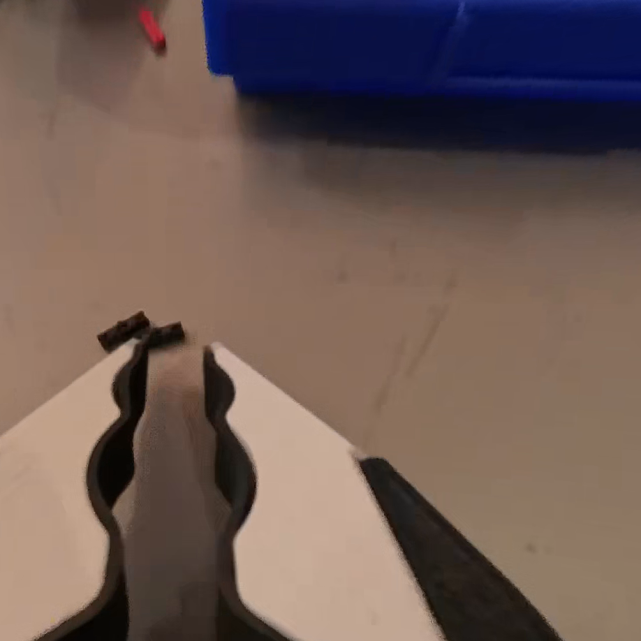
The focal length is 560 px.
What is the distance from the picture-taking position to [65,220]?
17.6cm

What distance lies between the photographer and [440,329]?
7.23 inches

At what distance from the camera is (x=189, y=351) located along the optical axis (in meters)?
0.166

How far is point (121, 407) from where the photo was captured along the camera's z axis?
102 millimetres

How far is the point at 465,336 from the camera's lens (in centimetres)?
18.4

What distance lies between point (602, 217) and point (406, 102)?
0.072 metres

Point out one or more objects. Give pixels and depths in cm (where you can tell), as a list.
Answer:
- blue bin (531,37): 17.4 cm
- small black pin (140,331)
- red pin (151,28): 20.7 cm

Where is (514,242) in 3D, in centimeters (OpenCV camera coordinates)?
(5.5, -2.1, 20.0)

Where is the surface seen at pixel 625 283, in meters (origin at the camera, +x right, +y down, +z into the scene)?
(0.086, -0.007, 0.201)

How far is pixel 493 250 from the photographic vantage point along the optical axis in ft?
0.649

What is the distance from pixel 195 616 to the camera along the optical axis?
13.6 centimetres

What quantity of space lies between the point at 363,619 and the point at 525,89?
0.165 meters

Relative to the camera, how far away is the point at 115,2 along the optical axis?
215 mm
